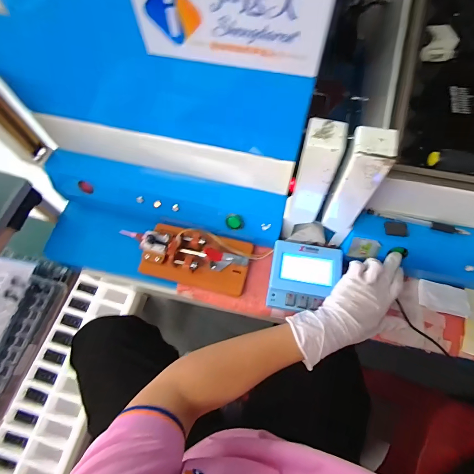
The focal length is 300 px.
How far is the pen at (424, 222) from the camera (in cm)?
41.6
